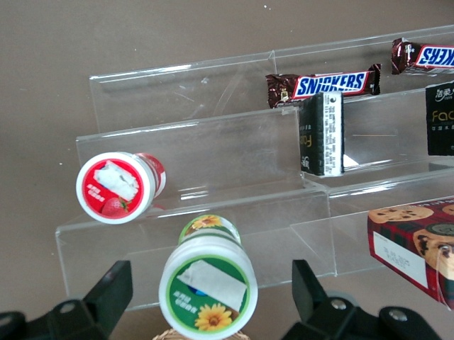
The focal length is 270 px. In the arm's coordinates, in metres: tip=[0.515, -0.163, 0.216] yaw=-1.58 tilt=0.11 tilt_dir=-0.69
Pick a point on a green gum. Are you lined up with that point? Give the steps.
Green gum: pixel (208, 287)
Going straight down, the gripper lands at: (213, 264)
Gap right in the picture ≈ -0.002 m
Gap up in the picture ≈ -0.009 m
Picture right, in the arm's axes = (cos(yaw), sin(yaw)) = (cos(-1.58), sin(-1.58)) = (-0.009, -1.000)
Picture up, in the arm's axes = (-sin(yaw), cos(yaw)) = (1.000, -0.009)
Move = gap right × picture right + gap up × picture up = -0.002 × (-0.009, -1.000) + (-0.009) × (1.000, -0.009) = (-0.009, 0.002) m
New position = tip + move = (0.515, -0.163) + (-0.009, 0.002) = (0.506, -0.161) m
Length of the move = √((-0.009)² + 0.002²) = 0.009 m
Lined up (within 0.02 m)? 0.009 < 0.02, so yes
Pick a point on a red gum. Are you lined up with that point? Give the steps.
Red gum: pixel (119, 185)
Going straight down, the gripper lands at: (213, 264)
Gap right in the picture ≈ -0.068 m
Gap up in the picture ≈ 0.041 m
Picture right, in the arm's axes = (cos(yaw), sin(yaw)) = (cos(-1.58), sin(-1.58)) = (-0.009, -1.000)
Picture up, in the arm's axes = (-sin(yaw), cos(yaw)) = (1.000, -0.009)
Move = gap right × picture right + gap up × picture up = -0.068 × (-0.009, -1.000) + 0.041 × (1.000, -0.009) = (0.042, 0.068) m
New position = tip + move = (0.515, -0.163) + (0.042, 0.068) = (0.557, -0.095) m
Length of the move = √(0.042² + 0.068²) = 0.080 m
Lined up (within 0.02 m)? 0.080 ≥ 0.02, so no
